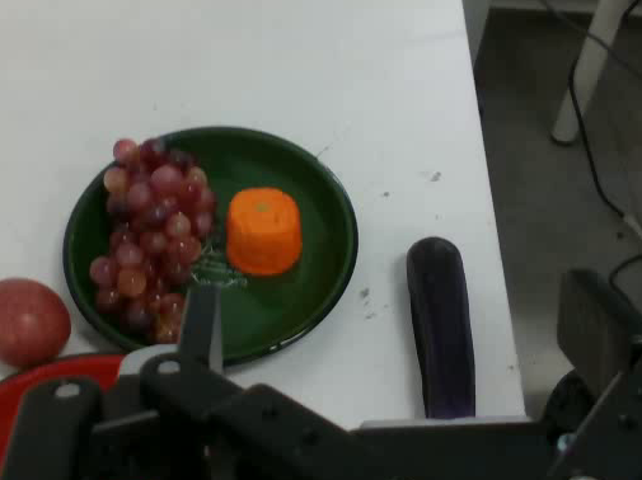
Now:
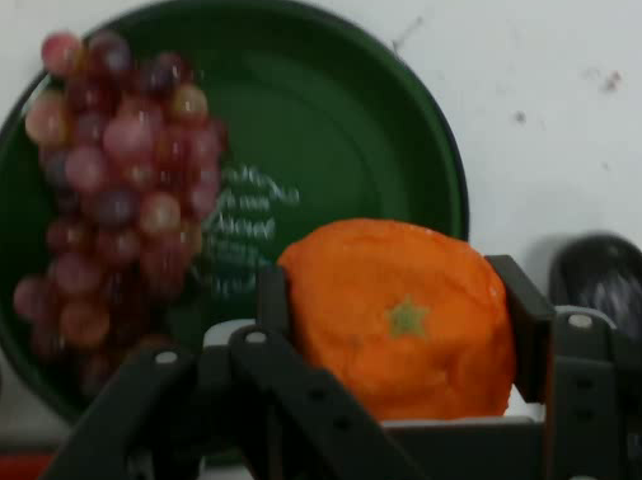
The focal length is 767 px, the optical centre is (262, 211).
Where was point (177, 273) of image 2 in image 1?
[186, 263]
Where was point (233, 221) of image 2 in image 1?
[219, 251]
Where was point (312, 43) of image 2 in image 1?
[266, 153]
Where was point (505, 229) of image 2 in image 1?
[381, 251]
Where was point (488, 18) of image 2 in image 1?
[366, 148]
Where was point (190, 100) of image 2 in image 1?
[197, 175]
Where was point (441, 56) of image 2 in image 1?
[341, 165]
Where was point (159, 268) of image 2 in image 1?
[177, 254]
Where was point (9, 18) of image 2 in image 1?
[82, 148]
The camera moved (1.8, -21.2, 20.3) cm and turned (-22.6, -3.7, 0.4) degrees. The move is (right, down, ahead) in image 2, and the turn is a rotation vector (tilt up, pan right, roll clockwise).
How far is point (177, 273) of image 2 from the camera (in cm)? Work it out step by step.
Match in image 1: (186, 263)
Lens distortion: small
With the camera's turn undone = (186, 263) rotated by (22.6, 3.7, -0.4) degrees = (233, -48)
Disparity in y = -48 - 273 = -321 px
Pixels from centre = -48 - 211 = -259 px
Depth = (focal length * move down - pixels from centre * move ahead) / disparity = (767 * (-21.2) - (-259) * 20.3) / (-321) = (-16260.4 - (-5257.7)) / (-321) = -11002.7 / (-321) = 34.3 cm
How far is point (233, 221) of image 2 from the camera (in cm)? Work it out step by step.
Match in image 1: (219, 251)
Lens distortion: small
With the camera's turn undone = (219, 251) rotated by (22.6, 3.7, -0.4) degrees = (267, -62)
Disparity in y = -62 - 221 = -283 px
Pixels from centre = -62 - 211 = -273 px
Depth = (focal length * move down - pixels from centre * move ahead) / disparity = (767 * (-21.2) - (-273) * 20.3) / (-283) = (-16260.4 - (-5541.9)) / (-283) = -10718.5 / (-283) = 37.9 cm
